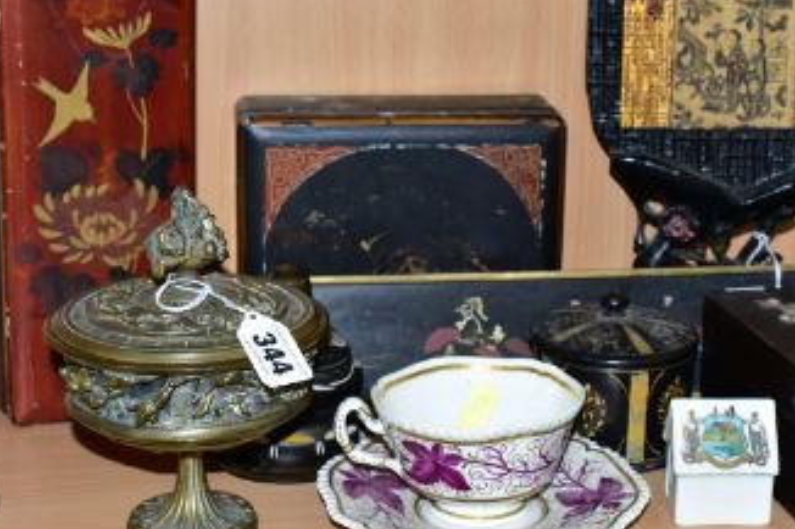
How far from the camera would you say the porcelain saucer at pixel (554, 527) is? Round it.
1.2 metres
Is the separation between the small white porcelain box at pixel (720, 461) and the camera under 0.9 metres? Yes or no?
no
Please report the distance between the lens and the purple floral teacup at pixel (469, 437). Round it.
1.1 metres
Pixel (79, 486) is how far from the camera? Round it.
1.2 metres
